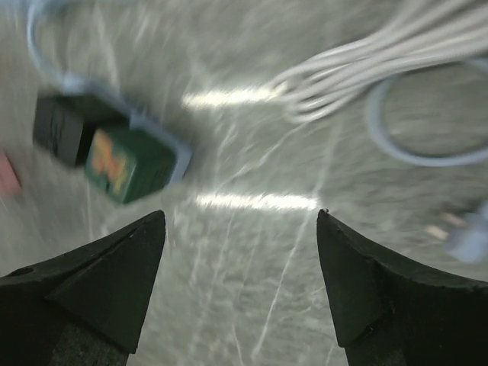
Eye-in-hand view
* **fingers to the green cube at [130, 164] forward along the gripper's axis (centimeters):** 9
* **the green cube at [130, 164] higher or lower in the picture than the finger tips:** higher
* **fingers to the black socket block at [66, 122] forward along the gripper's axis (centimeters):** 13
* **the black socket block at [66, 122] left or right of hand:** left
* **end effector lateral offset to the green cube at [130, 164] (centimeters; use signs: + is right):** -10
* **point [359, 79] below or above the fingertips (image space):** above
